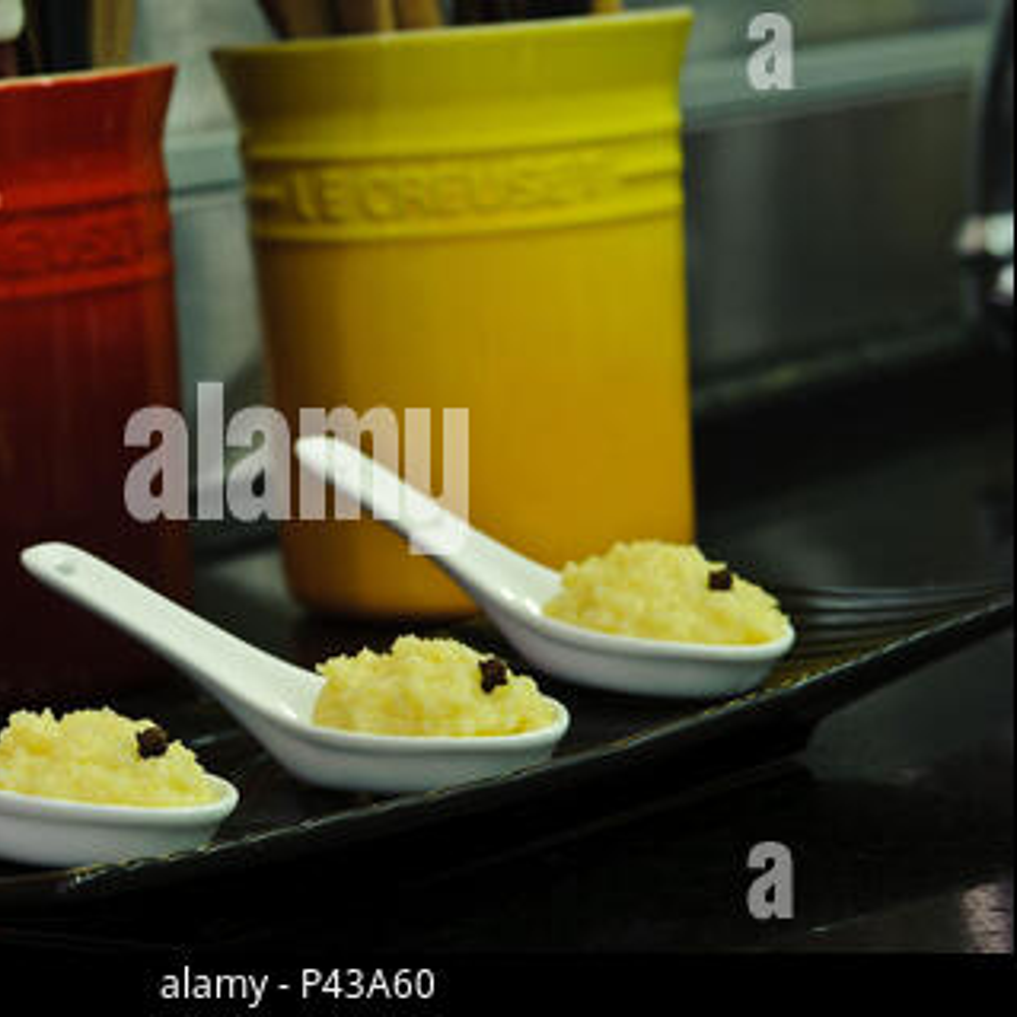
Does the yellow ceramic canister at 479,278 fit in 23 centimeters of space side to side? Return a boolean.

True

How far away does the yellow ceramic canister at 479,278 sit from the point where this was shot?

106.2 centimeters

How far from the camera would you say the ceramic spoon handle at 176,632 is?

90.1 centimeters

